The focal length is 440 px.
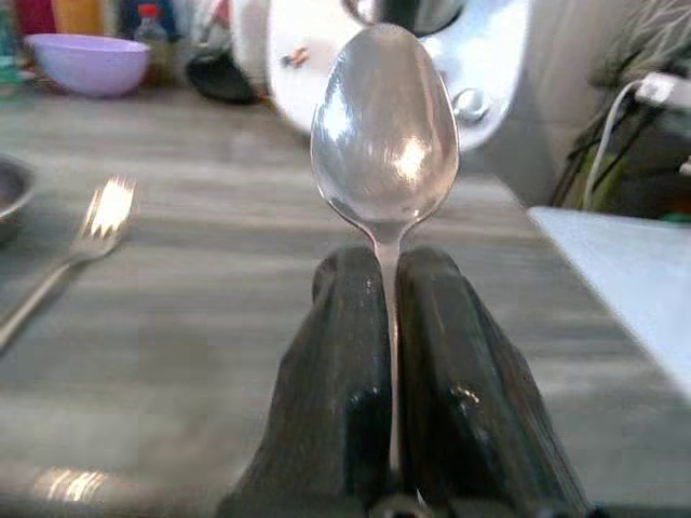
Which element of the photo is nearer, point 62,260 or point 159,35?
point 62,260

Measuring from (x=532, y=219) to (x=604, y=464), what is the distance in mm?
259

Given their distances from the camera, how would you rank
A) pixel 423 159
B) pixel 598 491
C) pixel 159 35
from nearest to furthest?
1. pixel 423 159
2. pixel 598 491
3. pixel 159 35

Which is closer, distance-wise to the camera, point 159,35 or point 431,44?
point 431,44

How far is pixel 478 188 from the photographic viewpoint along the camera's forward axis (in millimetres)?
437

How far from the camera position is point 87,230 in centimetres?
26.6

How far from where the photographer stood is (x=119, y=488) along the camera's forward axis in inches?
5.30

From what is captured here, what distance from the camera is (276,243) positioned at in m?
0.283

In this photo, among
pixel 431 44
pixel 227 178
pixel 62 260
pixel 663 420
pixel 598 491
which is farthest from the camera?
pixel 431 44

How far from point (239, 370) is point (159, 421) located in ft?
0.119

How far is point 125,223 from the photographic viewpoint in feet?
0.918

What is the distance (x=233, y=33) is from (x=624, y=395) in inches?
25.75

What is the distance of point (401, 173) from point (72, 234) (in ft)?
0.747

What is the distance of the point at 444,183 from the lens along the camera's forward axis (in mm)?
116

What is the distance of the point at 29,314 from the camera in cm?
19.7

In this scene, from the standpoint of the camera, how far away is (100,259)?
0.793ft

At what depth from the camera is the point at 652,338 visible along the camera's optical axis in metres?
0.246

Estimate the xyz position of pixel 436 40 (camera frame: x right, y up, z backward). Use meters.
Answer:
(0.105, 0.236, -0.485)

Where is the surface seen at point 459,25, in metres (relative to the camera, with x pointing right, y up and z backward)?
(0.132, 0.256, -0.490)

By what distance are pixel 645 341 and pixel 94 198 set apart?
1.186ft

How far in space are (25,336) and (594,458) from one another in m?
0.236

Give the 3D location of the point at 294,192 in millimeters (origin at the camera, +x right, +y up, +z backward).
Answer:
(-41, 49, -363)

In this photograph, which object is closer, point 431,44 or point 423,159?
point 423,159
